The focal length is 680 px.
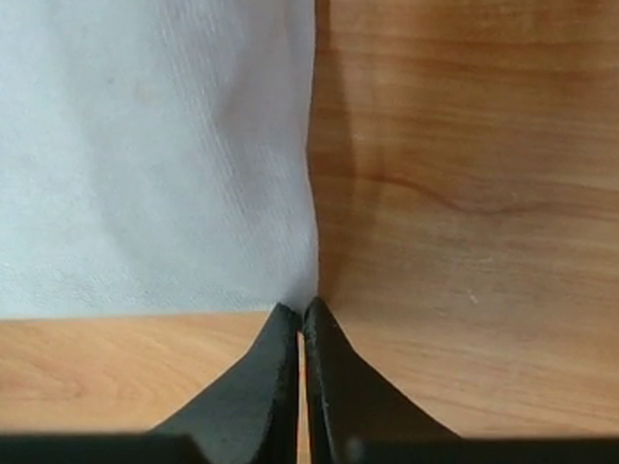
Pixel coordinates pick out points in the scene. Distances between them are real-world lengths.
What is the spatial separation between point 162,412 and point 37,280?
0.053m

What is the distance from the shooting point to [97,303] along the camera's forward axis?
164mm

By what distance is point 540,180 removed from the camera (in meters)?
0.118

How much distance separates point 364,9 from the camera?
0.105 metres

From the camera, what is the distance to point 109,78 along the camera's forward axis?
0.120 metres

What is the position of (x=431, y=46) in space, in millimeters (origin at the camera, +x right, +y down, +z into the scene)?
(19, -29, 107)

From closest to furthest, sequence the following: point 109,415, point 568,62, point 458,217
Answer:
point 568,62, point 458,217, point 109,415

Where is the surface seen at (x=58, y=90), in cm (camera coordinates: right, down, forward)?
(-4.6, -2.6, 12.5)

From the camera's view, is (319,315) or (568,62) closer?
(568,62)

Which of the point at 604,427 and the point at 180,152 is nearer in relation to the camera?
the point at 180,152

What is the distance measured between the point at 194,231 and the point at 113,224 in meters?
0.019

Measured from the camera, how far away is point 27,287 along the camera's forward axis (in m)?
0.165

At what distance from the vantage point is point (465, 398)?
0.524ft

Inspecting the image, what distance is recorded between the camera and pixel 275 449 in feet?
0.236

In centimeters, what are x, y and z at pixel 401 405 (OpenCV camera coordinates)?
(1.2, 2.3, 9.0)

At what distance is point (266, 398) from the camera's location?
9.1 cm

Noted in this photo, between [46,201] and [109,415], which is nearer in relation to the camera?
[46,201]

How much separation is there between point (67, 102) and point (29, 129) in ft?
0.040

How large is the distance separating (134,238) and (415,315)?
63 millimetres

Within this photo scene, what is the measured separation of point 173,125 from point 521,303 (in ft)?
0.251

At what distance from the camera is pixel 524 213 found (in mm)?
123

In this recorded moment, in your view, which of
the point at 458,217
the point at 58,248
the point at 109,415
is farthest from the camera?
the point at 109,415
